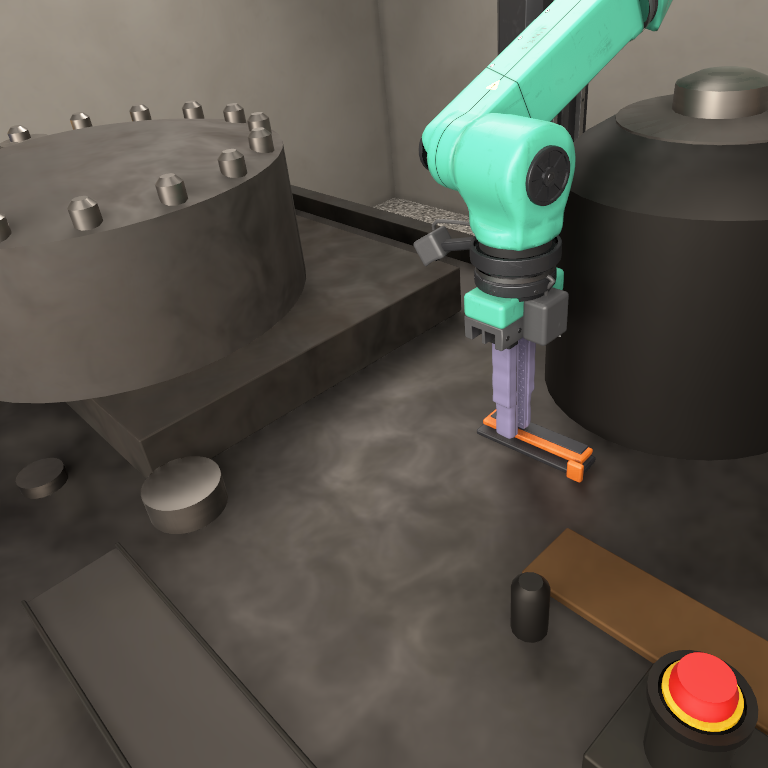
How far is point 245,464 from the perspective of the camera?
2.151 ft

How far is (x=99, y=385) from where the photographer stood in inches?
26.04

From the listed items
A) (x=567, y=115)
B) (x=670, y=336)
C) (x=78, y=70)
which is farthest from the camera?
(x=78, y=70)

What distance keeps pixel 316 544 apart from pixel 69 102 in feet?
7.72

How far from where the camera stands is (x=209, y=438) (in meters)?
0.66

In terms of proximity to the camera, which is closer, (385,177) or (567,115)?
(567,115)

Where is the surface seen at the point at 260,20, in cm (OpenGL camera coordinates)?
(-49.6, 145.9, -273.6)

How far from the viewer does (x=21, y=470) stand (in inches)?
26.04

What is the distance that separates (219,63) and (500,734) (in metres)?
2.80

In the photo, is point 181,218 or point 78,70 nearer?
point 181,218

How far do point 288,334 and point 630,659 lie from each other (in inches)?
17.90

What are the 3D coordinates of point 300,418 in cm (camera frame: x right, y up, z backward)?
(-8.7, -3.6, -70.8)

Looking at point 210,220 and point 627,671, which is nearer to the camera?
point 627,671

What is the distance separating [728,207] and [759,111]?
4.28 inches

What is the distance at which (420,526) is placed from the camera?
56.7 cm

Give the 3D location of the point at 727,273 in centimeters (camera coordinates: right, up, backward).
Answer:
(25.2, 8.1, -49.9)

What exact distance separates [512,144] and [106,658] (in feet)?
1.45

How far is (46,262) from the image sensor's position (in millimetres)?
588

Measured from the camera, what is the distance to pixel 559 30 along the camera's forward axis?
0.52 meters

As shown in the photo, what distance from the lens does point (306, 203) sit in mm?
1202

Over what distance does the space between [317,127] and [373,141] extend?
14.15 inches

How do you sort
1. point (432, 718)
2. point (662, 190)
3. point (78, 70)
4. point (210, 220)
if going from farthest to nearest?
point (78, 70)
point (210, 220)
point (662, 190)
point (432, 718)

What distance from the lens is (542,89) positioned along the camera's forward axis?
0.53 metres
